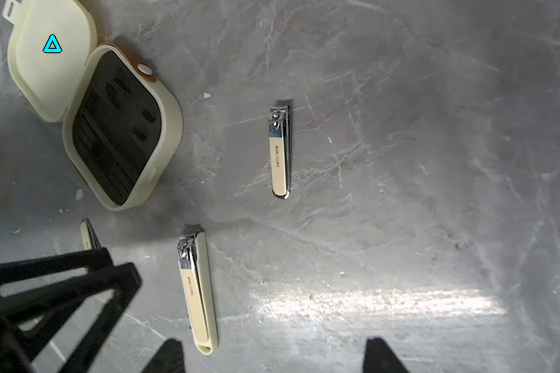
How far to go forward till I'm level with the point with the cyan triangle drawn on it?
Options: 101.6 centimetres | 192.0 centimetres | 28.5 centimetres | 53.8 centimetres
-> 28.5 centimetres
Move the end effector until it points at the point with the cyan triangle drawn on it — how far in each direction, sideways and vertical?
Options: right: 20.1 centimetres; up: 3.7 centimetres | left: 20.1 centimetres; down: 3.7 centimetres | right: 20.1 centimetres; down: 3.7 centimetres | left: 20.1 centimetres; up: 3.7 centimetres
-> left: 20.1 centimetres; up: 3.7 centimetres
